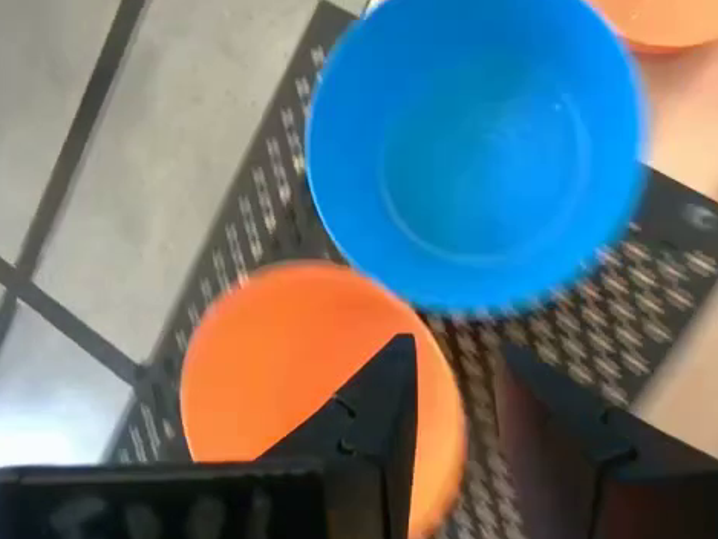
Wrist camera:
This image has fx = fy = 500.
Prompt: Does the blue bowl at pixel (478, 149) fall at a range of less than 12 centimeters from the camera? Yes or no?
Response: No.

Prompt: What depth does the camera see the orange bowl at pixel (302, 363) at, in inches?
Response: 8.6 inches, roughly.

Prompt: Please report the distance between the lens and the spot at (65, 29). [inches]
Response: Close to 61.3 inches.

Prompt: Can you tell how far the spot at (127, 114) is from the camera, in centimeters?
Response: About 149.3 centimeters.

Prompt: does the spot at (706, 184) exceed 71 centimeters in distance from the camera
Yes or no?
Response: No.

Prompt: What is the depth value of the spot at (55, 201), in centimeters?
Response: 160.7 centimeters or so.

